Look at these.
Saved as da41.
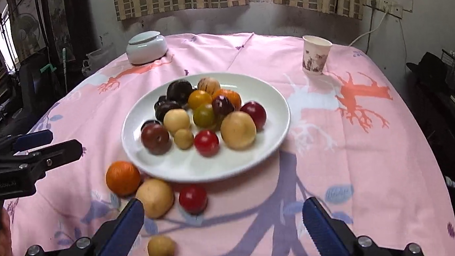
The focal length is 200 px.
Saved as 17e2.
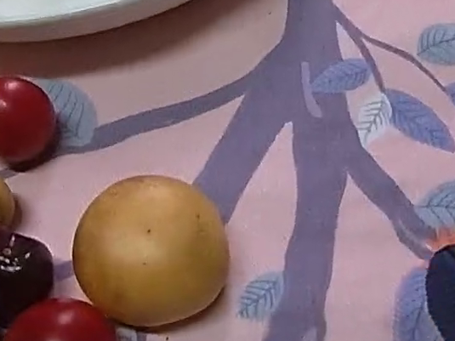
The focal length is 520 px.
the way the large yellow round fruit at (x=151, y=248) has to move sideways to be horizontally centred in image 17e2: right.
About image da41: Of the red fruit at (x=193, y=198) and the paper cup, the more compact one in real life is the red fruit.
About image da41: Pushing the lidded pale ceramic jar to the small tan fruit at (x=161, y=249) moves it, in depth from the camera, closer
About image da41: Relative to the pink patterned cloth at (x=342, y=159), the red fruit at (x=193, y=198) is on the left in the image.
